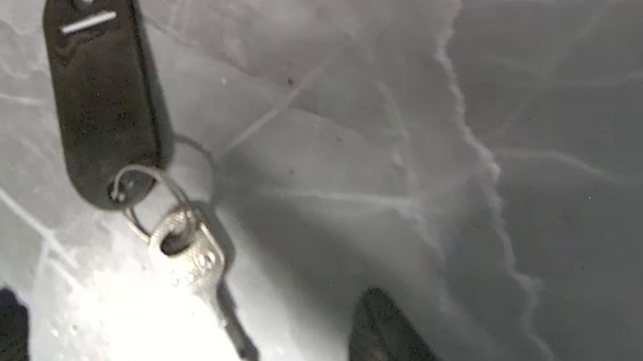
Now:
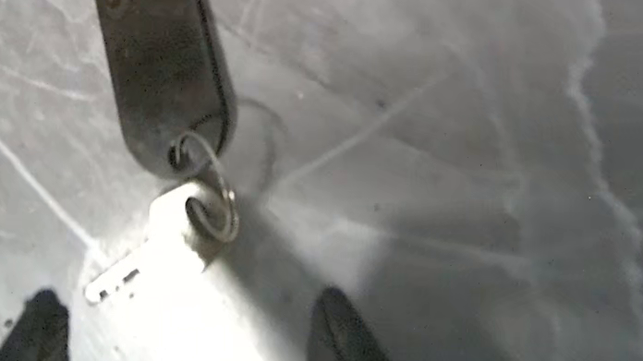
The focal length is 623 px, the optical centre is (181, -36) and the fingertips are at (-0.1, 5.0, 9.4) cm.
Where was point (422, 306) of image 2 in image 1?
[337, 251]
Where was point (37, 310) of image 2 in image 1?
out of view
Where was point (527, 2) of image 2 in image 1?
out of view
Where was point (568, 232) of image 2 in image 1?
[443, 173]
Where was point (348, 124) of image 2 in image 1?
[264, 102]
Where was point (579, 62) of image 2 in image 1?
[443, 32]
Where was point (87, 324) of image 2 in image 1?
[46, 307]
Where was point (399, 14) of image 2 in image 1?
[301, 3]
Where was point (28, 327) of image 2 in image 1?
out of view
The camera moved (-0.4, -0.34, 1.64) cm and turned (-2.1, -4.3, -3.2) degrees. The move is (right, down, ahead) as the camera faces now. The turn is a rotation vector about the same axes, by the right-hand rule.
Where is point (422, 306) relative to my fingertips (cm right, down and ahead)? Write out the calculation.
In image 1: (337, 251)
Lens distortion: small
With the camera's turn undone = (337, 251) rotated by (2.1, 4.3, 3.2) degrees = (369, 239)
Shift in y = 239 − 306 = -67 px
Pixels from centre = 239 − (-36) = 275 px
Depth = (focal length × move down − pixels from centre × move ahead) ÷ shift = (623 × (-0.34) − 275 × 1.64) ÷ (-67) = (-211.82 − 451) ÷ (-67) = -662.82 ÷ (-67) = 9.9 cm
Right of the camera ≈ 3.8 cm
Down from the camera ≈ 5.1 cm
Offset = (right, down, depth) − fingertips = (3.8, 5.1, 9.9) − (-0.1, 5.0, 9.4) = (3.9, 0.1, 0.5) cm
Between the fingers? maybe
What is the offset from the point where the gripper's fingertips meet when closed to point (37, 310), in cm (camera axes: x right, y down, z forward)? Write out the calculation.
In image 1: out of view, so can't triangulate
Depth ≈ 9.0 cm
Right of the camera ≈ -2.1 cm
Down from the camera ≈ 4.7 cm
Offset = (right, down, depth) − fingertips = (-2.1, 4.7, 9.0) − (-0.1, 5.0, 9.4) = (-2.0, -0.3, -0.4) cm
Between the fingers? maybe
